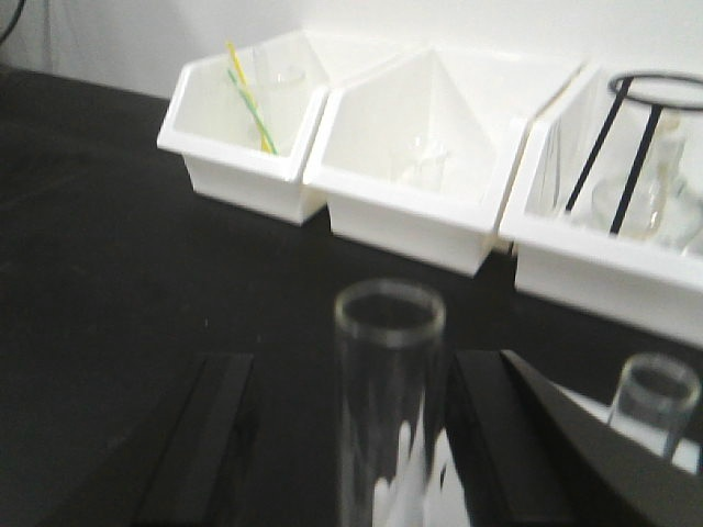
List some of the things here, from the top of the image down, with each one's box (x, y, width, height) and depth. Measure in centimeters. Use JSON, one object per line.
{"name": "white plastic bin", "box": [157, 31, 245, 193], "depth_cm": 51.5}
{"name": "white plastic bin", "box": [304, 48, 276, 226], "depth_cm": 47.2}
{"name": "white plastic bin", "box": [500, 65, 203, 281], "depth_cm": 35.7}

